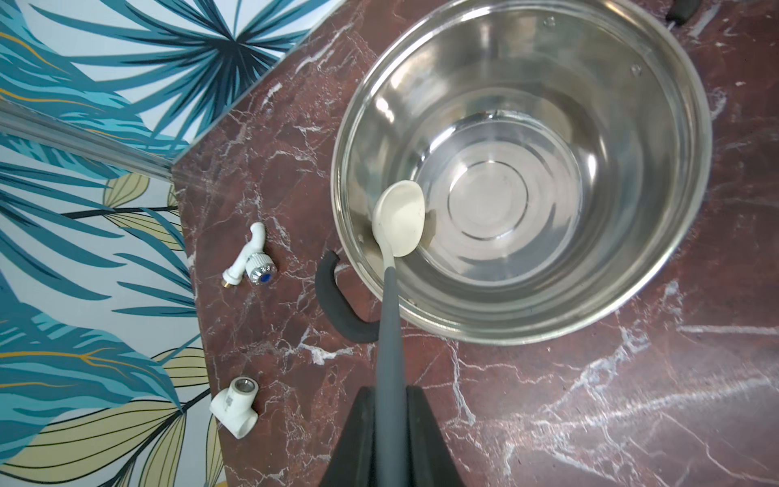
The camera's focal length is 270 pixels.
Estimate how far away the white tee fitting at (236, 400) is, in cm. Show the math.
Real size ≈ 6.2 cm
Edges: (225, 389), (256, 420)
Size in pixels = √((256 - 225)² + (420 - 389)²) = 44 px
Depth = focal length · real size / size in pixels = 270 · 6.2 / 44 = 38.0 cm
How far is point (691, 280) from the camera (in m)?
0.24
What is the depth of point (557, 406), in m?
0.27
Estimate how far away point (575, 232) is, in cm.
27.4
